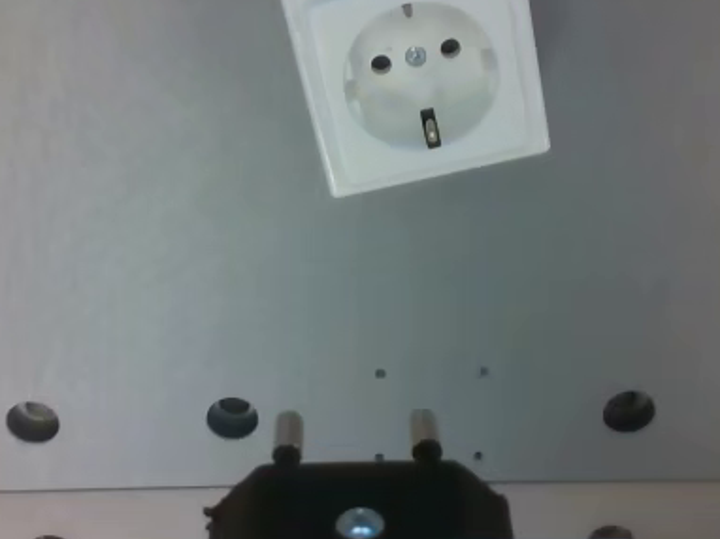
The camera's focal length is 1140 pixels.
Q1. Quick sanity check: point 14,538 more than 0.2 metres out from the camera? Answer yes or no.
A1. yes

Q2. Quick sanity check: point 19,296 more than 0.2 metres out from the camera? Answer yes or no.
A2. yes

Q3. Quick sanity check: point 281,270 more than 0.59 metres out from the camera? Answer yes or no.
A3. no

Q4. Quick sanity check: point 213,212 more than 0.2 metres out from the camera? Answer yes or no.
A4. yes

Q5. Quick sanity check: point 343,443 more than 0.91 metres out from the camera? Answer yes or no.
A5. no

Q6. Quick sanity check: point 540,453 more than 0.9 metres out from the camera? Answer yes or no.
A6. no

